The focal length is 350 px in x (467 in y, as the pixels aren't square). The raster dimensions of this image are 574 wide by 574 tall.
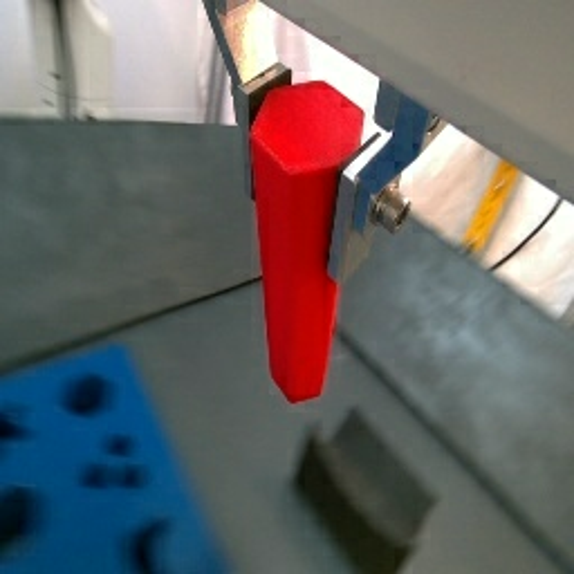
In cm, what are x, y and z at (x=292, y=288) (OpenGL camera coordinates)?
(0.6, 0.0, -15.6)

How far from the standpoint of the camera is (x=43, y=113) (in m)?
0.540

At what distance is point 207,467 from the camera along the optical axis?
1.208ft

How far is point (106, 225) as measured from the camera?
453mm

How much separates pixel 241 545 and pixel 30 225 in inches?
13.72

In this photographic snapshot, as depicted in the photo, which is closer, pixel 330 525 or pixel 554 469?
pixel 330 525

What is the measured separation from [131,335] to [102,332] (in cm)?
3.5

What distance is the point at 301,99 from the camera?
0.435 ft

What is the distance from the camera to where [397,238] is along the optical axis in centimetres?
60.5

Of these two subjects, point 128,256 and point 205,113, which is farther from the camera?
point 205,113

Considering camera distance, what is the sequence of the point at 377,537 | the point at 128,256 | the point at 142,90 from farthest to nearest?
the point at 142,90 → the point at 128,256 → the point at 377,537

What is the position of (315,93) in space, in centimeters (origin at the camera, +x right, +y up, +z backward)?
(1.4, 5.7, -13.6)

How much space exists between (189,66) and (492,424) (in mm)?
968

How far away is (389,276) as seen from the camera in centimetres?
58.7

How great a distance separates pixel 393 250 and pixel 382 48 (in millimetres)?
552

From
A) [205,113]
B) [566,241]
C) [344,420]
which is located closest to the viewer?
[344,420]

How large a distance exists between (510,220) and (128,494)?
642 millimetres

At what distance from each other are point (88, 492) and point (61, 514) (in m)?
0.020

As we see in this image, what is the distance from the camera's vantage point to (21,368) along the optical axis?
0.381 metres

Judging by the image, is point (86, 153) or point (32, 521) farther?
point (86, 153)

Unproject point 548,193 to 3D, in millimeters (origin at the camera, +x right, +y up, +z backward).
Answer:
(431, 115, -559)

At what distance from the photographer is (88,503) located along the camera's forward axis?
265 millimetres

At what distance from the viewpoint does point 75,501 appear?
0.863ft
